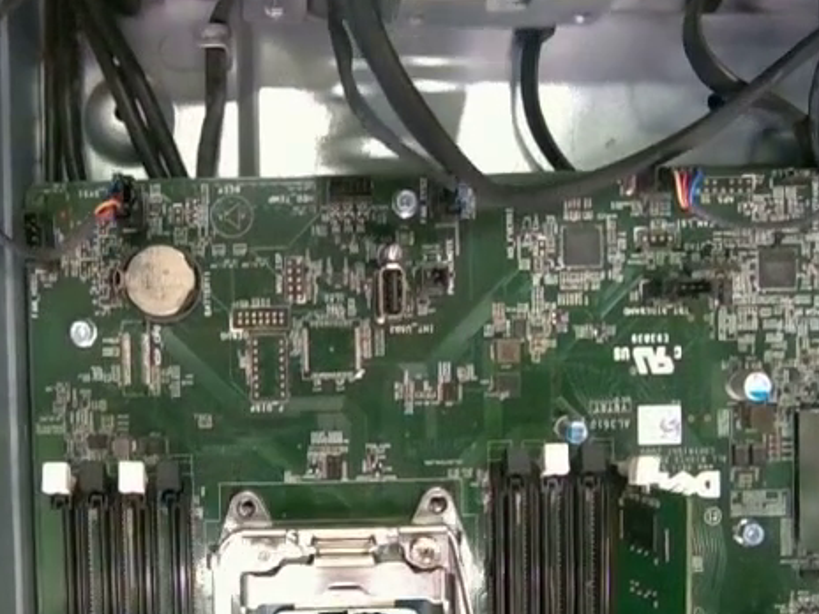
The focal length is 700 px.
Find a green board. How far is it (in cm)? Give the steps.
Pixel: (618, 314)
Edge pixels: (34, 454), (794, 471)
Span in the image = sqrt((794 - 34)^2 + (471 - 454)^2) = 760 px
True span: about 22.5 cm
Depth = focal length * true span / span in the image = 700 * 22.5 / 760 = 20.7 cm
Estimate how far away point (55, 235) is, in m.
0.20
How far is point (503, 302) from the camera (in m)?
0.20
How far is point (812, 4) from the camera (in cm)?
21.8
